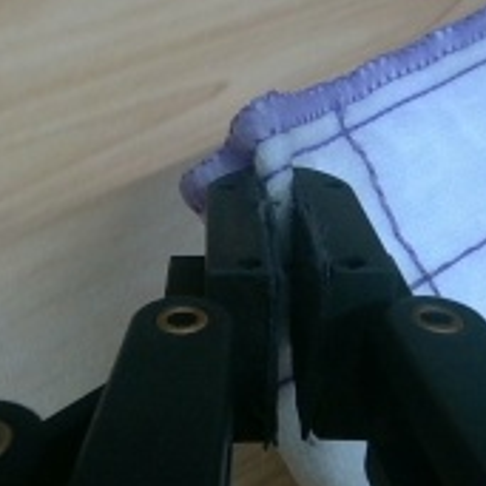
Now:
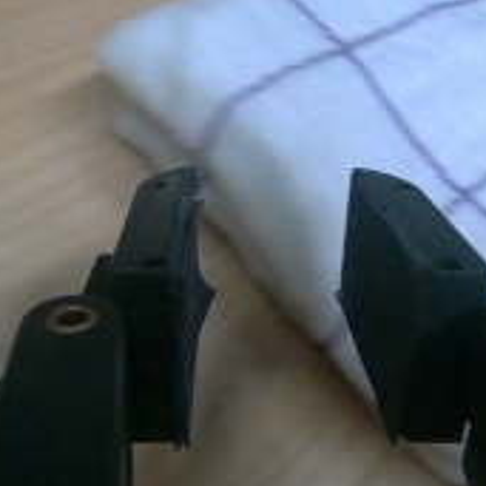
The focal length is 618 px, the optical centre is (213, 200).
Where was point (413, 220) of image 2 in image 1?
on the gripper
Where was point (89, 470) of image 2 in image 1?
on the gripper
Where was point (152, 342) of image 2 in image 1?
on the gripper
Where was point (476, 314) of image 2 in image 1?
on the gripper
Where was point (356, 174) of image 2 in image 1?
on the gripper
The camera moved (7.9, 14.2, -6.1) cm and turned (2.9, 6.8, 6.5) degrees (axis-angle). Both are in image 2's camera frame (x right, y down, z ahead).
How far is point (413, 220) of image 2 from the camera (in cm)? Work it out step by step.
Same point in image 1: it moves with the camera, so can't triangulate
Depth: about 8.1 cm
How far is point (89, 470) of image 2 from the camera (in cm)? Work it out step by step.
Same point in image 1: it moves with the camera, so can't triangulate
Depth: about 5.2 cm
